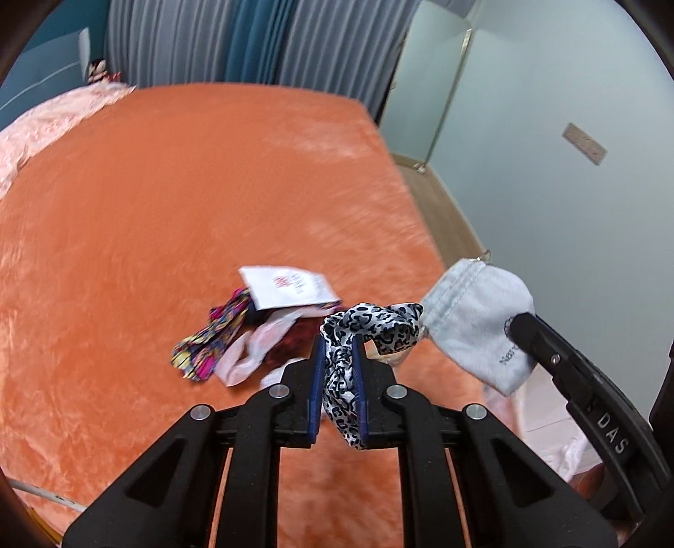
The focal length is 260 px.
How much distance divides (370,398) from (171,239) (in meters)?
0.389

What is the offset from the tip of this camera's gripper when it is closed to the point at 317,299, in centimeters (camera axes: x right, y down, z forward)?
(-2.4, -0.5, 17.6)

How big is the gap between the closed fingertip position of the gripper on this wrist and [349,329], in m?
0.009

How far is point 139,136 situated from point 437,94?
198.2cm

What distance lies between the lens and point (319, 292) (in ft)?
1.036

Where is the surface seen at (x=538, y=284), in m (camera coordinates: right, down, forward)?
(0.919, 0.048, 0.925)

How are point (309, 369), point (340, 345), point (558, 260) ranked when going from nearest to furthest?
1. point (309, 369)
2. point (340, 345)
3. point (558, 260)

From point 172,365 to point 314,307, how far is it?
18.3cm

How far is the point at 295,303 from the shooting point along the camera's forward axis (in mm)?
282

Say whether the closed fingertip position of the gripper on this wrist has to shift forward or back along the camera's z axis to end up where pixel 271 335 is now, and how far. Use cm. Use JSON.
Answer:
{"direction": "forward", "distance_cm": 12.6}

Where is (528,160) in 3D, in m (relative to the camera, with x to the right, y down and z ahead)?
(0.972, -0.578, 0.961)

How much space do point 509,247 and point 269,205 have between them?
121.7 cm

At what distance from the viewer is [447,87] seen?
4.951 ft

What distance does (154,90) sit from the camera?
2.892ft

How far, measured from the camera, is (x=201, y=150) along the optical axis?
52.4 cm

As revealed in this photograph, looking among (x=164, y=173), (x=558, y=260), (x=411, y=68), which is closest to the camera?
(x=164, y=173)

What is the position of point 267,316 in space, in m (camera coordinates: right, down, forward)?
(-0.081, 0.049, 0.288)

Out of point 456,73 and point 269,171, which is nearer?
point 269,171

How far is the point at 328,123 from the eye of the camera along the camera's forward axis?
803 millimetres

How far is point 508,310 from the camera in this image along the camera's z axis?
140 millimetres

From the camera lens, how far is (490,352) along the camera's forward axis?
0.141 m

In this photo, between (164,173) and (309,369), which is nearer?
(309,369)

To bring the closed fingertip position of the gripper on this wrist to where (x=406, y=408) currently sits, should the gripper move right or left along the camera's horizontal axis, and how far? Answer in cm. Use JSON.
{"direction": "right", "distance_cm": 2.1}

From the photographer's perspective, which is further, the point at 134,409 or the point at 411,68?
the point at 411,68

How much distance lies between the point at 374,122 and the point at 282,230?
1741mm

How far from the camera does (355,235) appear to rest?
442 mm

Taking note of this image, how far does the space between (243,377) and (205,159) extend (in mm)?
496
